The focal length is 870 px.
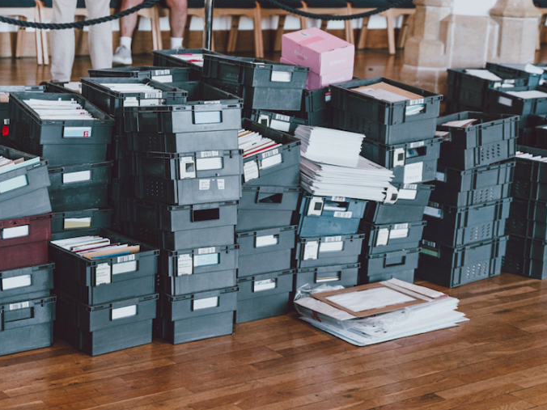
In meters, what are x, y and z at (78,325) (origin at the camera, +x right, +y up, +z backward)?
(-0.81, -0.50, -3.60)

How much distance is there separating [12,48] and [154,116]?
18.5 ft

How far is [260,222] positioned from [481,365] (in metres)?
1.18

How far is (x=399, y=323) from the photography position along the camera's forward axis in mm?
3976

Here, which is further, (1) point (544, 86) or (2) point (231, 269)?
(1) point (544, 86)

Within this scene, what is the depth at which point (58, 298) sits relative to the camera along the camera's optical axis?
3.70m

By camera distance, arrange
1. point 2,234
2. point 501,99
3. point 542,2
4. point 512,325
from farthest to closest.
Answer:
point 542,2 → point 501,99 → point 512,325 → point 2,234

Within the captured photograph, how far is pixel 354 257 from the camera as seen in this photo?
14.3 ft

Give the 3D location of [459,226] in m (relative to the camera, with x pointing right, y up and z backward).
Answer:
(1.00, -0.11, -4.68)

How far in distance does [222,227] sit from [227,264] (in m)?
0.17

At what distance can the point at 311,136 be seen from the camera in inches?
171

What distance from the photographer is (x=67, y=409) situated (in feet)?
10.1

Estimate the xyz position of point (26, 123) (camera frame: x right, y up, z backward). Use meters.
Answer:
(-1.11, 0.37, -3.93)

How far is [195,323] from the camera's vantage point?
3819mm

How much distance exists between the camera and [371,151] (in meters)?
4.44

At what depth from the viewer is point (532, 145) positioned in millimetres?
5647

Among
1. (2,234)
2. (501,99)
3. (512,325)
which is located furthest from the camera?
(501,99)

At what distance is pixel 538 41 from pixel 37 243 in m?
10.2

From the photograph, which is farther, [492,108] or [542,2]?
[542,2]

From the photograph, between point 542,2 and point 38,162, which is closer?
point 38,162

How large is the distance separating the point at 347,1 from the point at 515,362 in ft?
24.1

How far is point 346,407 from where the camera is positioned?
3.20 metres

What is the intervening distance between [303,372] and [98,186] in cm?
130
